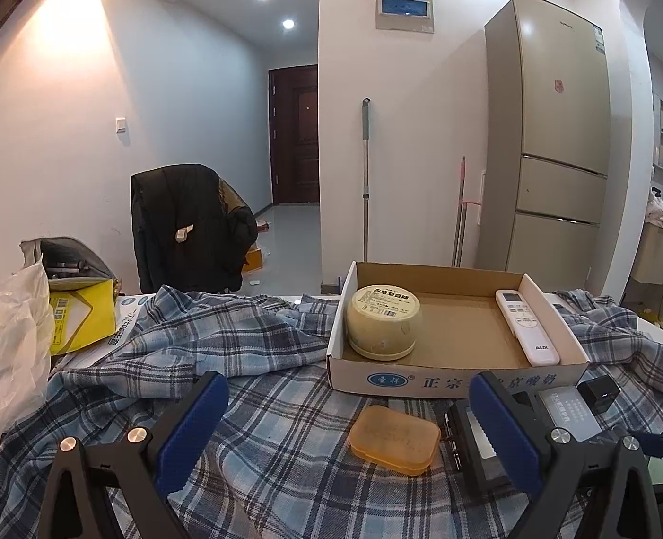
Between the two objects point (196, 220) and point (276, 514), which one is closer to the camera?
point (276, 514)

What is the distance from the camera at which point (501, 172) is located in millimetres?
1179

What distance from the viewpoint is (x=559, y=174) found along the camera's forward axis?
91.3 centimetres

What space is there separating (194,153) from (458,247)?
7.439 feet

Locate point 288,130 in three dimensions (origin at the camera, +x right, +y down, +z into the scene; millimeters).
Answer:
(-650, -2027, 3880)

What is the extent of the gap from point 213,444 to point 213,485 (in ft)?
0.102

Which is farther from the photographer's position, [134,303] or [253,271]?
[253,271]

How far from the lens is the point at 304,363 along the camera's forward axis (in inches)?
10.49

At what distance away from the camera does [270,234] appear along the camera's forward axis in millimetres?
3068

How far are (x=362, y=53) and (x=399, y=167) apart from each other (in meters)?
0.702

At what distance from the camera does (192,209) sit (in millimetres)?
1228

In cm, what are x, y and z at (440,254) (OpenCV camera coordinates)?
(64.5, -9.5, 163.4)

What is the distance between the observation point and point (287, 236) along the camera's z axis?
9.657 ft

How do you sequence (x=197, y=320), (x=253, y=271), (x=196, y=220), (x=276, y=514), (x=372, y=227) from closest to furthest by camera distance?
(x=276, y=514) → (x=197, y=320) → (x=196, y=220) → (x=372, y=227) → (x=253, y=271)

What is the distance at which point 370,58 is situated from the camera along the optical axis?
1.267 metres

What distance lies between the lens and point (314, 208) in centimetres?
403.4

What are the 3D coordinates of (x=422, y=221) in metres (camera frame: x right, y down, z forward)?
(0.512, -0.278, 1.578)

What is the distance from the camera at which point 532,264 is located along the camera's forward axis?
3.630 ft

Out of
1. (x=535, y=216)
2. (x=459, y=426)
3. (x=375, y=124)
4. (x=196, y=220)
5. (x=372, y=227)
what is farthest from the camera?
(x=372, y=227)

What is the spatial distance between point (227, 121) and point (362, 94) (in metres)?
2.013

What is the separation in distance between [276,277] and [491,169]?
5.234ft

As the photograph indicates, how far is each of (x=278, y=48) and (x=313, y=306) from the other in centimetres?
440.2

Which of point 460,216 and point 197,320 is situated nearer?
point 197,320
